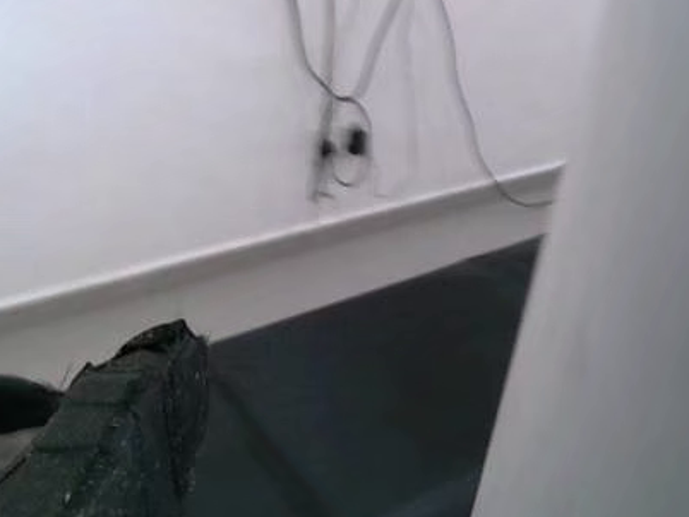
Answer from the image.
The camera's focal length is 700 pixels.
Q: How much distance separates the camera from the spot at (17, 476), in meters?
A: 0.067
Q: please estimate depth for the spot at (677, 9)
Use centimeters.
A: 6.7
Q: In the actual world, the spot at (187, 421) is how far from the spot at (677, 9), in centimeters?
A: 7.4
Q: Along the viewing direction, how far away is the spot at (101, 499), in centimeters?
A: 6.6
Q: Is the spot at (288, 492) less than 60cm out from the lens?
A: Yes
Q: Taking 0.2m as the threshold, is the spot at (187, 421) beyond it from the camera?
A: No
